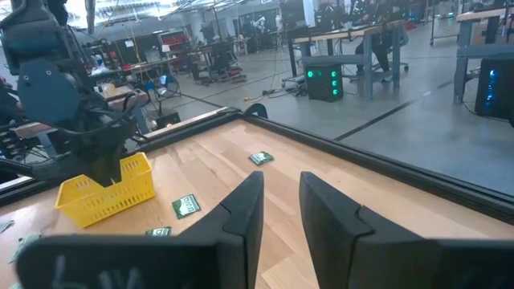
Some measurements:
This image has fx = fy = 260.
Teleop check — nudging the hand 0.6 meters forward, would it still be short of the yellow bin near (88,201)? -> no
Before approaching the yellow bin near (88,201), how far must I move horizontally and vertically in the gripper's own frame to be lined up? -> To center the yellow bin near (88,201) on the tool axis, the gripper moves 28 centimeters to the left and 18 centimeters down.
